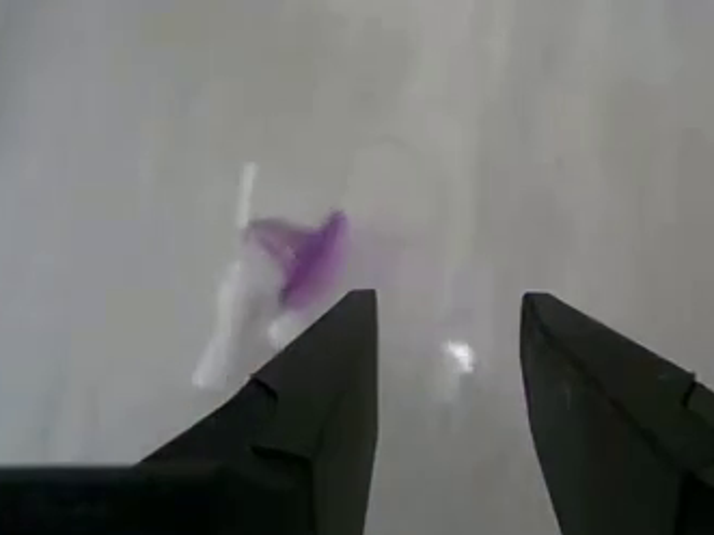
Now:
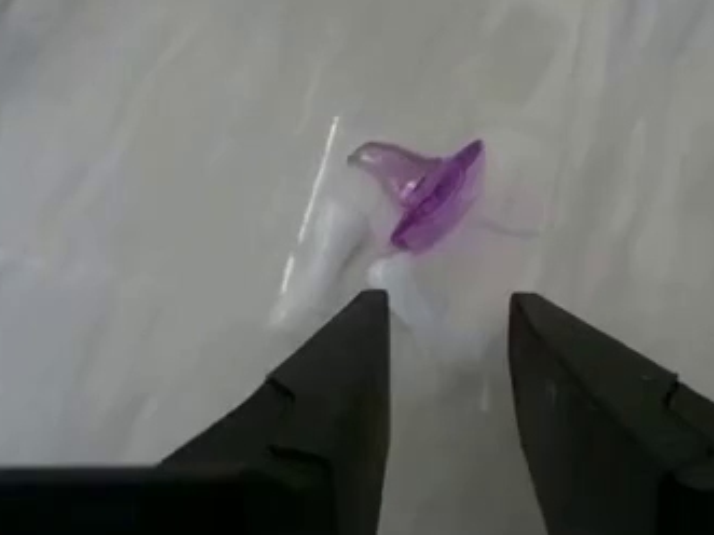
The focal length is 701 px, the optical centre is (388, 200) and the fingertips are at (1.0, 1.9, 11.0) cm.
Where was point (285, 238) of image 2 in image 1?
[200, 303]
